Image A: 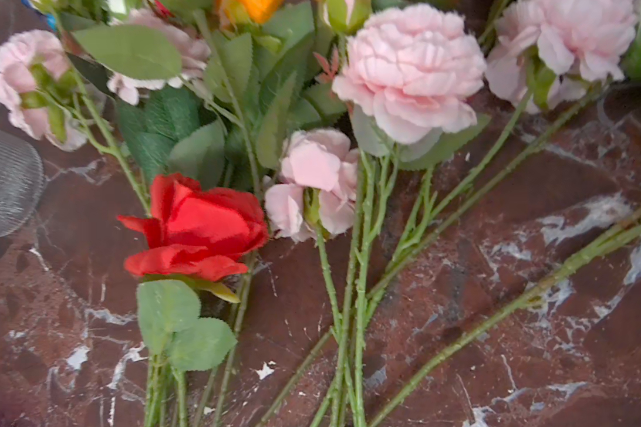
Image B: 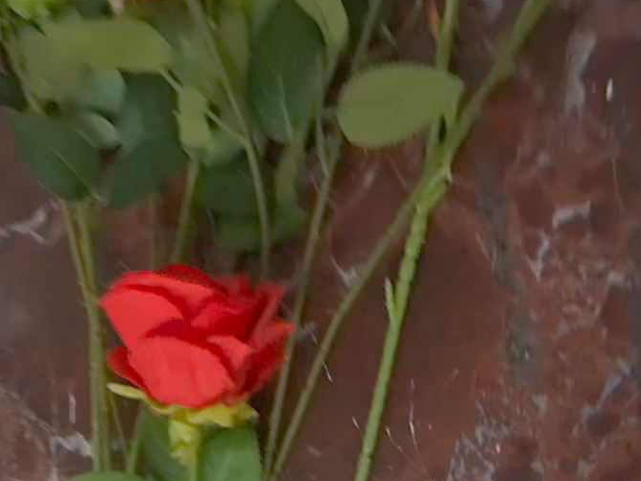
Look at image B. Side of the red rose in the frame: left.
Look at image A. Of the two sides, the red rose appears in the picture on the left.
